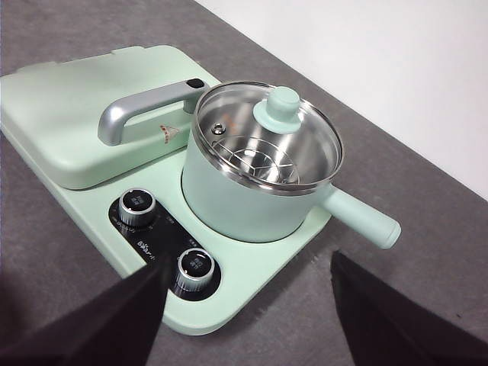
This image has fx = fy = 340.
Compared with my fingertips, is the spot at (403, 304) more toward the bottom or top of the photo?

Bottom

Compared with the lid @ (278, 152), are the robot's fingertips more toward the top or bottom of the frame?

Bottom

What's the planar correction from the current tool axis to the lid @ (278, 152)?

32 mm to the right, 37 mm down

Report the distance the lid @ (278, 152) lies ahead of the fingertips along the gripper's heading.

Around 265 mm

